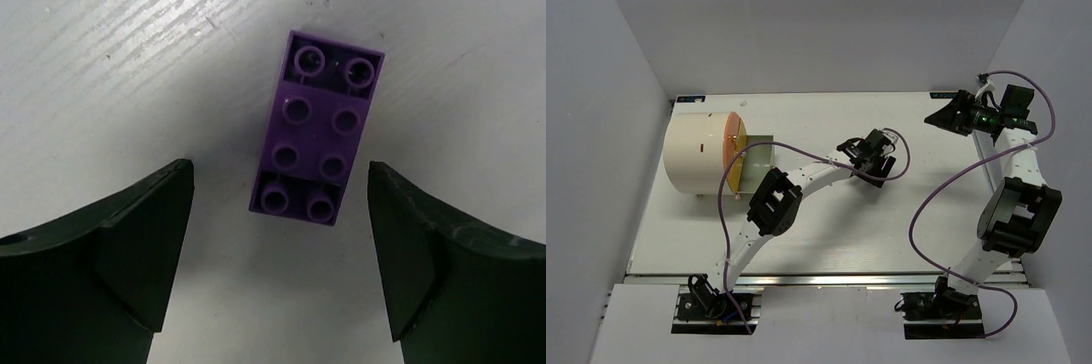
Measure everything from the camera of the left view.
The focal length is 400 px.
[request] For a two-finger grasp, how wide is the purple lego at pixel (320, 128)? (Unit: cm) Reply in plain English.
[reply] The purple lego at pixel (320, 128) is approximately 3.0 cm in width.
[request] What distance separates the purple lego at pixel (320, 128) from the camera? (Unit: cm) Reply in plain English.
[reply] From the lens, the purple lego at pixel (320, 128) is about 13.1 cm away.
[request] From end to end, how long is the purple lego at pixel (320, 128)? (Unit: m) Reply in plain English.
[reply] The span of the purple lego at pixel (320, 128) along its longest direction is 0.061 m.
